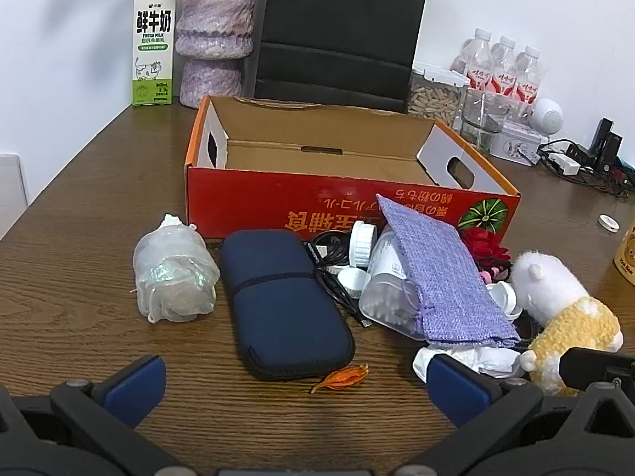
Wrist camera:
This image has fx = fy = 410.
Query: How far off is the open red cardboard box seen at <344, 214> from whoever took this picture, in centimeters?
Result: 36.4 cm.
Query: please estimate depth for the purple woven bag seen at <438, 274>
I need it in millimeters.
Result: About 284 mm.
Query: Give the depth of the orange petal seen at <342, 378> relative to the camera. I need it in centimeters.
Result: The camera is 24.9 cm from the orange petal seen at <342, 378>.
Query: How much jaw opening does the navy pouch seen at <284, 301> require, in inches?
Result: roughly 2.7 in
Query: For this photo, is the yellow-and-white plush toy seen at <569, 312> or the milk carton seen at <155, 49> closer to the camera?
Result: That's the yellow-and-white plush toy.
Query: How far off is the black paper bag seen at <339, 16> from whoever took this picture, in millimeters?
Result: Depth: 575 mm.
